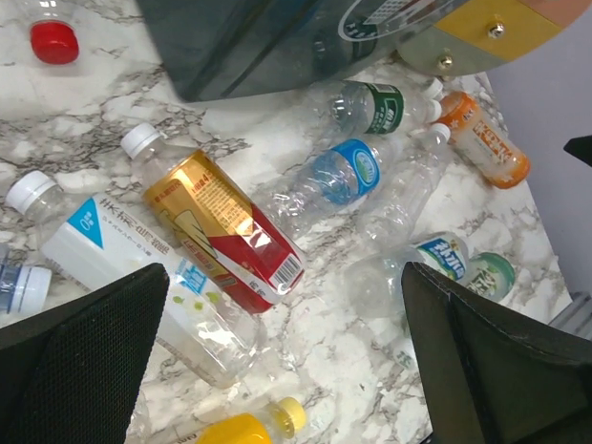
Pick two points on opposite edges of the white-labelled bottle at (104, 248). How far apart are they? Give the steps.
True size: about 20.9 cm
Edges: (16, 182), (254, 360)
Size in pixels = sqrt((254 - 16)^2 + (360 - 182)^2) = 297 px
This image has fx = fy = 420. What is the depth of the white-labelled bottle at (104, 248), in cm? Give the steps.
Distance = focal length * true size / size in pixels = 420 * 20.9 / 297 = 29.6 cm
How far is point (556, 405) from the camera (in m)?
0.06
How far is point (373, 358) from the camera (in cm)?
46.2
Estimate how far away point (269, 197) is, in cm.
42.7
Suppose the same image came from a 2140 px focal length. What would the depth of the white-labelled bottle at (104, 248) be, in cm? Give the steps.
Distance = focal length * true size / size in pixels = 2140 * 20.9 / 297 = 150.6 cm
